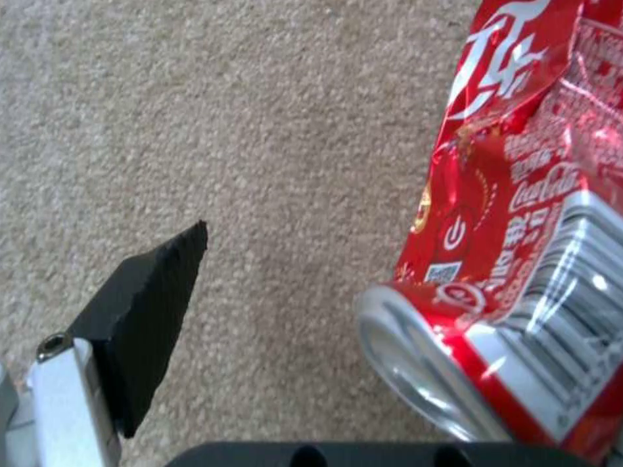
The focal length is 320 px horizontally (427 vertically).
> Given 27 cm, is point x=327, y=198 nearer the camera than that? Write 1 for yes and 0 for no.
1
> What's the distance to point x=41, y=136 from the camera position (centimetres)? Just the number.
16.3
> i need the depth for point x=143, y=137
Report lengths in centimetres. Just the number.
15.5
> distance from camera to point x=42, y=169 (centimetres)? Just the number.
15.8
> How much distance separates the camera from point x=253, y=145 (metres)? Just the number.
0.146
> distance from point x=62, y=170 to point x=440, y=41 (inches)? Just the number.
7.3
